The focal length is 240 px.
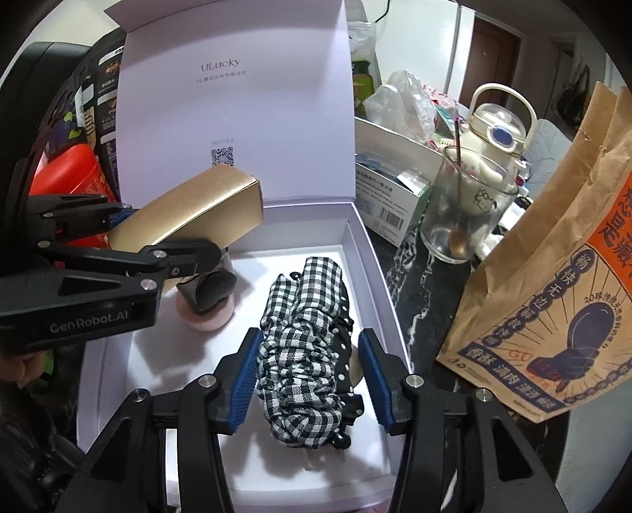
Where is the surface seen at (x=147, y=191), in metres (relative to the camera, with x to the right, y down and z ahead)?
(-0.150, -0.071, 0.178)

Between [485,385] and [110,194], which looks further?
[110,194]

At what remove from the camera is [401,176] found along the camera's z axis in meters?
0.21

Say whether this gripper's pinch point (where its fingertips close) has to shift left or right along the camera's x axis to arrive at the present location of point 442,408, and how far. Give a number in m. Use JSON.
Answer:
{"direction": "right", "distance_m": 0.040}

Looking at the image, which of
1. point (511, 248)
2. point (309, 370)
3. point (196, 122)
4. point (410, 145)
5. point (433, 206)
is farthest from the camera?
point (433, 206)

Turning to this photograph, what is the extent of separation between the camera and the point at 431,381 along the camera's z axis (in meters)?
0.17

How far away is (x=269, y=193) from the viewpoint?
0.20 meters

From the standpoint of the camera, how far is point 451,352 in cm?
15.5

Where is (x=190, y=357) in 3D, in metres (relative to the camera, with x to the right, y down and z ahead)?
(-0.099, 0.072, 0.173)

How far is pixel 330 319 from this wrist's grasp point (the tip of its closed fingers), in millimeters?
16

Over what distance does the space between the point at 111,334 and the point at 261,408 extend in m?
0.12

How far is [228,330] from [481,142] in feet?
1.12

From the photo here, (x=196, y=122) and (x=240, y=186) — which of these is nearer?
(x=240, y=186)

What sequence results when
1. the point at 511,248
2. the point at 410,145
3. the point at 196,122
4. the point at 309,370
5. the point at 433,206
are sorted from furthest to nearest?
the point at 433,206 > the point at 410,145 > the point at 196,122 > the point at 511,248 > the point at 309,370

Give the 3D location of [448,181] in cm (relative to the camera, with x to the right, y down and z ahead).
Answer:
(12.8, -8.2, 19.1)

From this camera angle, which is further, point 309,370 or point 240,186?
point 240,186

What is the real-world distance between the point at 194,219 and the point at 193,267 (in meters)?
0.03

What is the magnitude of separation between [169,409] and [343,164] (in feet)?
0.67

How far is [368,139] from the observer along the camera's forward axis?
222 mm

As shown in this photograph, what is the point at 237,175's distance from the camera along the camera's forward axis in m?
0.14

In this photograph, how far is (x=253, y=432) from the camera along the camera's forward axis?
0.14m

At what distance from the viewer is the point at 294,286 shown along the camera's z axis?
0.445 feet

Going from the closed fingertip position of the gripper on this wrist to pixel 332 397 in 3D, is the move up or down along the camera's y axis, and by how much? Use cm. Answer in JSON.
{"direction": "down", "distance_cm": 2.2}

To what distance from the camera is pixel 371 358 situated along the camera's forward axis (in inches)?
3.71

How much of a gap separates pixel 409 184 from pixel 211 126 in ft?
0.60

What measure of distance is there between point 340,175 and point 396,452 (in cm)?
21.7

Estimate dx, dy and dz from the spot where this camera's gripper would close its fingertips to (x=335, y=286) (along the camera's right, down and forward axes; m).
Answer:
(0.012, -0.027, 0.004)
